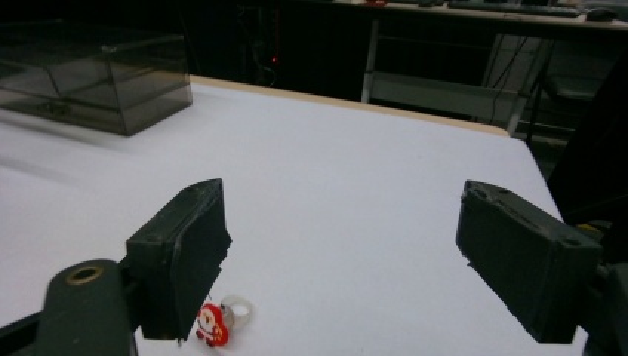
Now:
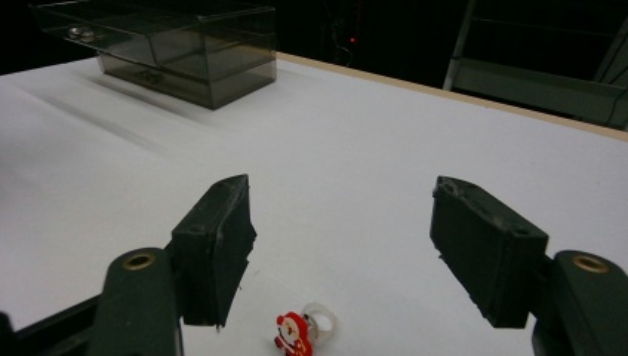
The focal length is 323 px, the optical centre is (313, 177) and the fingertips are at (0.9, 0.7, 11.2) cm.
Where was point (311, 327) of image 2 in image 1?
[227, 314]
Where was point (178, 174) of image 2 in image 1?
[94, 202]
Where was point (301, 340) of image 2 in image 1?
[217, 325]
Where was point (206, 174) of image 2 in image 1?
[124, 200]
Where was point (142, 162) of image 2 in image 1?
[52, 194]
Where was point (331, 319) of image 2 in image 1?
[248, 308]
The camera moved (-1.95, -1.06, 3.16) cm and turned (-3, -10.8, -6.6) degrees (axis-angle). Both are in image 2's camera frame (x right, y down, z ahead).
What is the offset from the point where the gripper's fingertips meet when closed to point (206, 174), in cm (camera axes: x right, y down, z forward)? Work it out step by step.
In image 1: (124, 200)
Lens distortion: small
Corrected for the turn = (124, 200) rotated by (3, 10.8, 6.6) degrees = (198, 165)
Shift in y = 165 - 174 = -9 px, too small to triangulate
Depth by eye ≈ 29.0 cm
Right of the camera = (x - centre x) * depth / focal length = (206 - 313) * 29.0 / 323 = -9.6 cm
Down from the camera = (y - centre y) * depth / focal length = (174 - 177) * 29.0 / 323 = -0.3 cm
From the fingertips = (right, down, depth) - fingertips = (-9.6, -0.3, 29.0) - (0.9, 0.7, 11.2) = (-10.5, -1.0, 17.8) cm
Between the fingers? no
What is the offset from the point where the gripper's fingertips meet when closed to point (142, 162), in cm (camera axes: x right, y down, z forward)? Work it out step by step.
In image 1: (52, 194)
Lens distortion: small
Corrected for the turn = (52, 194) rotated by (3, 10.8, 6.6) degrees = (141, 153)
Shift in y = 153 - 162 = -9 px, too small to triangulate
Depth by eye ≈ 30.3 cm
Right of the camera = (x - centre x) * depth / focal length = (142 - 313) * 30.3 / 323 = -16.0 cm
Down from the camera = (y - centre y) * depth / focal length = (162 - 177) * 30.3 / 323 = -1.4 cm
From the fingertips = (right, down, depth) - fingertips = (-16.0, -1.4, 30.3) - (0.9, 0.7, 11.2) = (-16.9, -2.1, 19.1) cm
Between the fingers? no
